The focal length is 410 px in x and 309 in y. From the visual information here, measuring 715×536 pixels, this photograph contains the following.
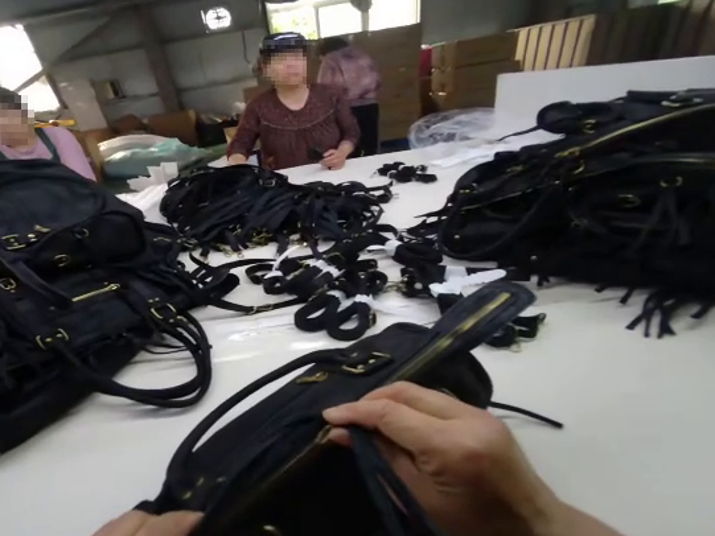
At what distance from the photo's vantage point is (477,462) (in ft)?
0.755

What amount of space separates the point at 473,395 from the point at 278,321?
1.138 ft

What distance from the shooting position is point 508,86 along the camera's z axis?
158.9cm

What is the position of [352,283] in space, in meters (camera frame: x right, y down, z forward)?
(-0.012, 0.032, 0.685)

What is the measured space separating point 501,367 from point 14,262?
2.059 feet

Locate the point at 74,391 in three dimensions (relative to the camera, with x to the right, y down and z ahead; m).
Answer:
(-0.347, 0.210, 0.450)

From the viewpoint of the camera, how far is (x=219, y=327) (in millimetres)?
634

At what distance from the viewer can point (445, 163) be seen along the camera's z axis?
1482 mm

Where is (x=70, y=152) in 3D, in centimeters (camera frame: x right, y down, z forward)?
(-102.9, -56.4, 126.8)

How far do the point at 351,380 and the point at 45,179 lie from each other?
63.3 cm

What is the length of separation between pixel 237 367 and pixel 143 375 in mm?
127

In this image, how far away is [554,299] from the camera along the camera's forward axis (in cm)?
70.7

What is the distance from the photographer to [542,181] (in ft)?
2.283

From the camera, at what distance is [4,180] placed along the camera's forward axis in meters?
0.532

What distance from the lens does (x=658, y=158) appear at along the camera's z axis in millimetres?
647

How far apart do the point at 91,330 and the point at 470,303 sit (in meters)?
0.451

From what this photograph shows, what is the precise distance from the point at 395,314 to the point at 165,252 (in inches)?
16.07

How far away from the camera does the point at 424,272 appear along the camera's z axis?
2.336 ft
